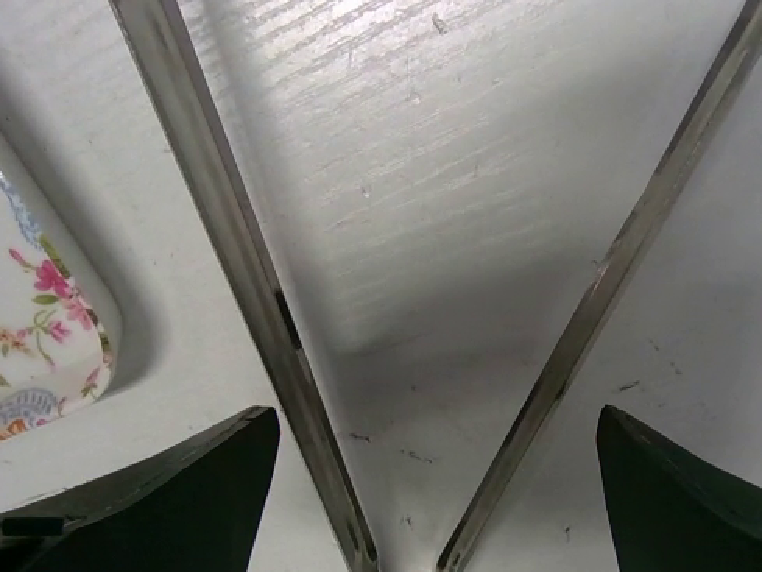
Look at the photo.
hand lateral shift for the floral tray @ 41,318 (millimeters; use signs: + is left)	112
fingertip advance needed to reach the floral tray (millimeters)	33
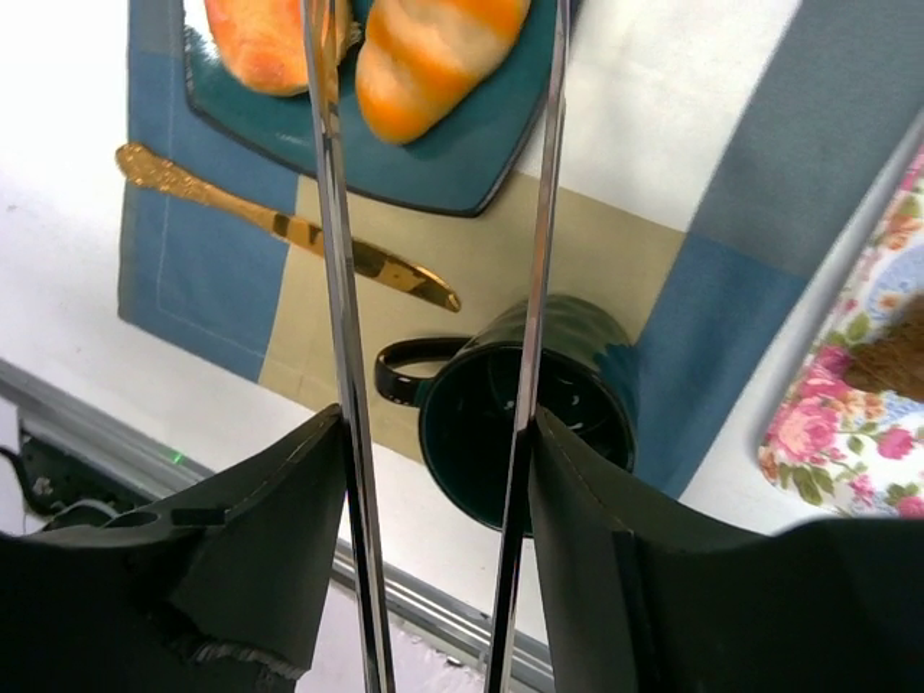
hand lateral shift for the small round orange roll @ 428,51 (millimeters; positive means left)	8
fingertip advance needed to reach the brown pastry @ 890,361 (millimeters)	62
